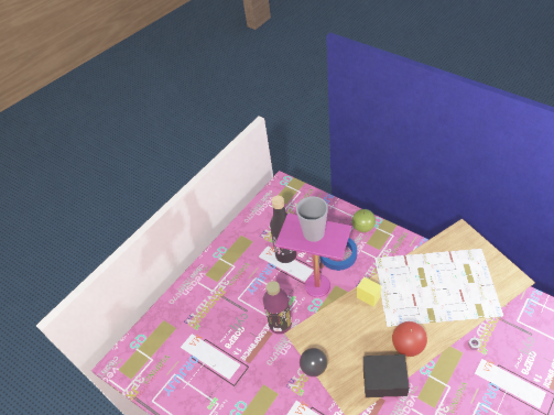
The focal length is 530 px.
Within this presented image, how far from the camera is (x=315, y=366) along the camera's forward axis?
1.189 meters

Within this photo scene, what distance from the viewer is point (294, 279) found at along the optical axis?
4.655 feet

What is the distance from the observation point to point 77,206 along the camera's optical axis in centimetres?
258.0

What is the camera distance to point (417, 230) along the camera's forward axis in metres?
1.969

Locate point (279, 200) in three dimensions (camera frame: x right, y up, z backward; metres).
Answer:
(0.008, 0.015, -1.297)

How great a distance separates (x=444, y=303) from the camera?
4.325 ft

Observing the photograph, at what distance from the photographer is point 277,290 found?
46.94 inches

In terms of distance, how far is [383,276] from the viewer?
4.557 feet

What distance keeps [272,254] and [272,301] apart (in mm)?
279

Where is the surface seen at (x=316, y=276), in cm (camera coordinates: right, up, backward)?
(10.3, -17.9, -134.5)

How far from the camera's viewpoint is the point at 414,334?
119.3 cm

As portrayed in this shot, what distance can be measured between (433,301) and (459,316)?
0.076 m

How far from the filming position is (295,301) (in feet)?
4.510

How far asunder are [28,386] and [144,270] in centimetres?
98.0

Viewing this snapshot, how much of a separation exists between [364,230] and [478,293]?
0.349 metres

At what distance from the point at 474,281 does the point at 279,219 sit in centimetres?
53.9

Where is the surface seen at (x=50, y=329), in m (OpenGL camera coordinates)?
(-0.494, -0.271, -1.203)
